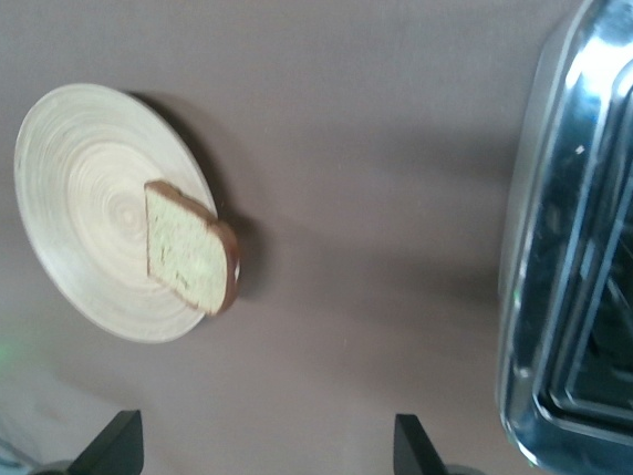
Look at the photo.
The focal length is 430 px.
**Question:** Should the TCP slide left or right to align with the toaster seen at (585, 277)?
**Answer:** right

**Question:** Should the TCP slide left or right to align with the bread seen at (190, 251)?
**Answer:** left

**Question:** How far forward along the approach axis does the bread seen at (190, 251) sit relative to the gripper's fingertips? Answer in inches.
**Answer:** 11.1 in

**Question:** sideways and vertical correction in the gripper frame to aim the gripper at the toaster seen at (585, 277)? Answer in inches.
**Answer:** 5.3 in to the right, then 2.1 in up

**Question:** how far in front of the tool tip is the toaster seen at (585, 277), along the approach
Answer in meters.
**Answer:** 0.025 m

